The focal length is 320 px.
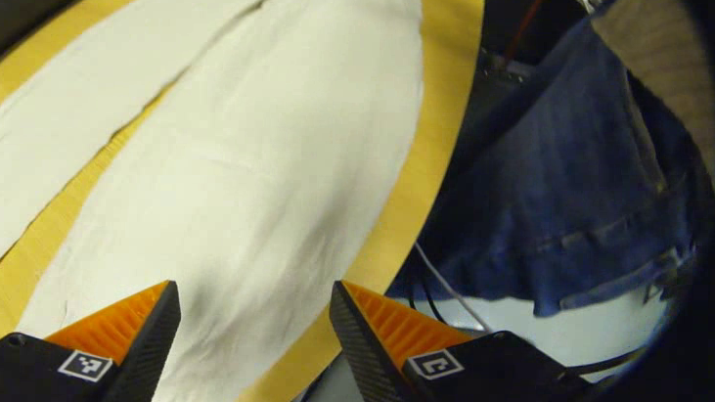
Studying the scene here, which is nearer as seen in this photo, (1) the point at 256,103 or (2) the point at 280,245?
(2) the point at 280,245

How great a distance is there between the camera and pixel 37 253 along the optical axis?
0.528 feet

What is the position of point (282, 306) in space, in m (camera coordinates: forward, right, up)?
(0.202, -0.046, -0.084)

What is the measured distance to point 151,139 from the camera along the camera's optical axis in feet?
0.747

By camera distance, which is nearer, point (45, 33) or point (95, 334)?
point (95, 334)

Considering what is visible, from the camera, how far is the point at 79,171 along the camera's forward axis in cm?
20.0

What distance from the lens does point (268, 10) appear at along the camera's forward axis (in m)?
0.317

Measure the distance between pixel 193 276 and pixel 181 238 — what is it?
3.5cm

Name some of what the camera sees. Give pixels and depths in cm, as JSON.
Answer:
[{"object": "yellow table", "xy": [446, 83], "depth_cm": 31.5}, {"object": "white trousers", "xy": [254, 143], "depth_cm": 24.4}]

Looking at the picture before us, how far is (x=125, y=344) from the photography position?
0.247 feet

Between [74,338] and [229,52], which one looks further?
[229,52]

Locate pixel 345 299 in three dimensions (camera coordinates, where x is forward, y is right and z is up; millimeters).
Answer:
(138, -3, -51)

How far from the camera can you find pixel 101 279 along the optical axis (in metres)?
0.176

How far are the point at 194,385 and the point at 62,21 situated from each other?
2.054 feet

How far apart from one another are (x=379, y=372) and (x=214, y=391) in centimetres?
15.4

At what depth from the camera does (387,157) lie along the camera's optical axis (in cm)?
25.8

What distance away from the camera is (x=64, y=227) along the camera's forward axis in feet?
0.587

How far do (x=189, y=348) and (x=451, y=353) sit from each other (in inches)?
6.89
